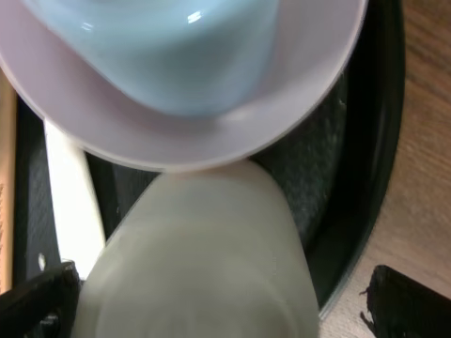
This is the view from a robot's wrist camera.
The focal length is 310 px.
vertical distance from gripper axis to the chopstick at [6, 99] (gripper frame) (cm)?
4.2cm up in the tool frame.

What forward advance puts the fingertips level with the chopstick at [6, 99] (cm)?
The chopstick at [6, 99] is 6.7cm ahead.

My fingers vs the chopstick at [6, 99]: how far apart, left to right (cm)?
Roughly 10.0cm to the left.

